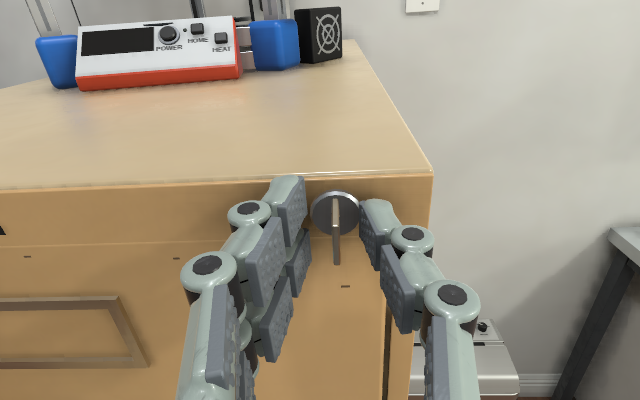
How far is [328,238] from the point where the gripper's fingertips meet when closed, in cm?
2.1

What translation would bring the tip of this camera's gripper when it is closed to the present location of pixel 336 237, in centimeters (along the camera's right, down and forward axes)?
(0.1, 0.2, -1.2)

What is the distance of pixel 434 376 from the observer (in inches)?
2.99

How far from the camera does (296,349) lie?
20.6 cm

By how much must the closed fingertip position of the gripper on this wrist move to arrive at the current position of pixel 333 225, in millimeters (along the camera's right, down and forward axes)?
(-1, -3, -14)

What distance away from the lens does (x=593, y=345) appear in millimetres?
1128

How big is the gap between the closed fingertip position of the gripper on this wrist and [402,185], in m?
0.036

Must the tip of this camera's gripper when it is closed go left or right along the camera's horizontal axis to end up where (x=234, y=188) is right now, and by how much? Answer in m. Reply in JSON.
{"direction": "left", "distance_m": 0.044}

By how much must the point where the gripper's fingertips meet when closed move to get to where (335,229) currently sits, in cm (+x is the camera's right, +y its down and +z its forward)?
(0.0, -0.1, -1.4)

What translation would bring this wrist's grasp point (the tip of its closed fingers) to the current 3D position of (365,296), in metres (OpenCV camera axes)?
(0.018, 0.039, 0.037)

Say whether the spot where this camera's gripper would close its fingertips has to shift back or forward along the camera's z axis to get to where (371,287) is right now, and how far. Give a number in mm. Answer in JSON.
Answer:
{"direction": "forward", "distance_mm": 34}

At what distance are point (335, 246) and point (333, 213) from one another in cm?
1.3

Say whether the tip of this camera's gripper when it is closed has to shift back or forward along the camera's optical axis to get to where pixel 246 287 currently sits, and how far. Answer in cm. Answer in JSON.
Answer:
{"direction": "back", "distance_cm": 4.3}

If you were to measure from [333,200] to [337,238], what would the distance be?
0.021m

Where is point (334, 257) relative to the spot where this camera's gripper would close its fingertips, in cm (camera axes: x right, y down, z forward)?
(0.0, 1.1, -0.7)

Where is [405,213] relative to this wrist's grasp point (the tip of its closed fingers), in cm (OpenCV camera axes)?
(3.3, -0.6, 1.2)

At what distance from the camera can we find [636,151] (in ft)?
2.869

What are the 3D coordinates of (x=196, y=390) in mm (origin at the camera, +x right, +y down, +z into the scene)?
(-24, 36, 66)

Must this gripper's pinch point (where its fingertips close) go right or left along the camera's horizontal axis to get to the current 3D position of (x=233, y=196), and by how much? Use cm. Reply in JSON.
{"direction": "left", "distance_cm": 4.5}
